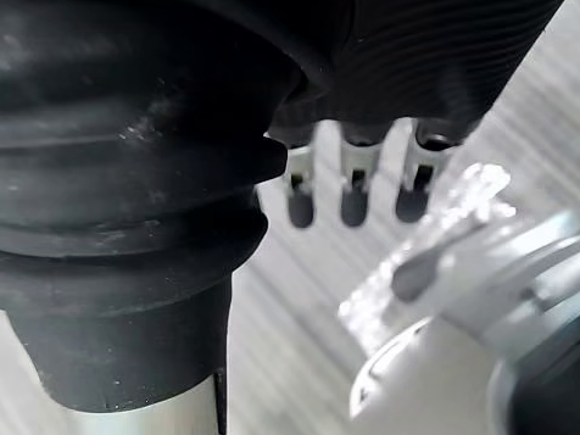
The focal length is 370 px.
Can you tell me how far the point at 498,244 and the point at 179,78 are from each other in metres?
0.561

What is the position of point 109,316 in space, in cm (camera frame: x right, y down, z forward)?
(-3.0, 1.6, 6.1)

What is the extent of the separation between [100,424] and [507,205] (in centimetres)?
56.5

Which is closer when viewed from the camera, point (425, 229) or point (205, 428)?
point (205, 428)

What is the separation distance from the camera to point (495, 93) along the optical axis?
10.4cm

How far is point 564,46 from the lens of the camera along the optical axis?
51.4 centimetres

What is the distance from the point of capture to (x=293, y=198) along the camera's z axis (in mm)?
171

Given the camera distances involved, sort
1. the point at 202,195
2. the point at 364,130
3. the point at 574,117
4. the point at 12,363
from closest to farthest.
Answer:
the point at 202,195 < the point at 364,130 < the point at 574,117 < the point at 12,363

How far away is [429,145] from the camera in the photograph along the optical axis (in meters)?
0.138

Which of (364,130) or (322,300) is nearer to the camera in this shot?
(364,130)

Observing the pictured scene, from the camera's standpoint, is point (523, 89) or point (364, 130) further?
point (523, 89)

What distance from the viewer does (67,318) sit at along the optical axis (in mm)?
60

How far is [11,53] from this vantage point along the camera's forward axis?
0.046m

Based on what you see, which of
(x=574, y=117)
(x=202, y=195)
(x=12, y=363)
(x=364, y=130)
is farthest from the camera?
(x=12, y=363)

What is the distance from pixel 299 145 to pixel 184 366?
88 millimetres

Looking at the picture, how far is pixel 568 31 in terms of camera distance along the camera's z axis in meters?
0.514

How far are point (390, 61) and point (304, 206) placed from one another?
0.328ft

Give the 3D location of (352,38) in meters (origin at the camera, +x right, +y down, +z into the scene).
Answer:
(0.012, -0.034, 0.075)

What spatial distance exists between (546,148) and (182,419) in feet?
1.933

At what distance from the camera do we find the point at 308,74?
0.070 meters

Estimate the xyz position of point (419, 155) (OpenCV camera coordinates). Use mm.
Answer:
(50, -24, 145)

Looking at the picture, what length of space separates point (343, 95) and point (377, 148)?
0.054m

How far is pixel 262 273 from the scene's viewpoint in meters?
0.598
